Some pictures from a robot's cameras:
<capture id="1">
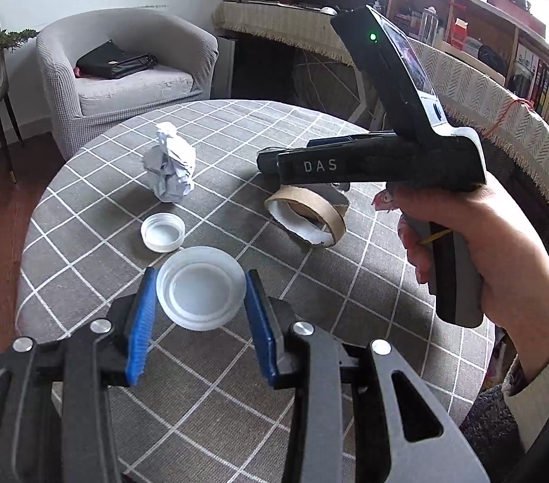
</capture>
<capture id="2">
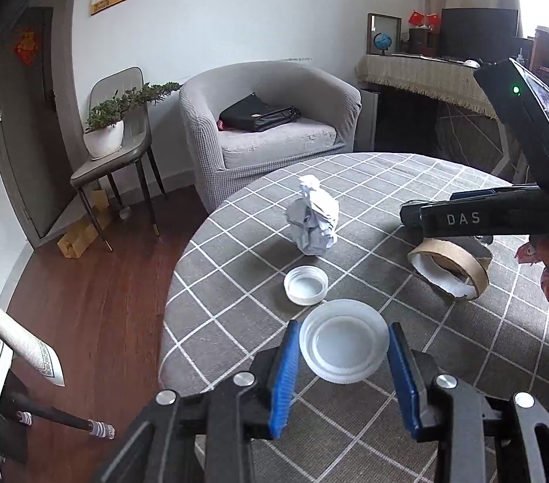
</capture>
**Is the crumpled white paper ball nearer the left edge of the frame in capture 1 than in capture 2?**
yes

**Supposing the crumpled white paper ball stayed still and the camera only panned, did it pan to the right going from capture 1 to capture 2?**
no

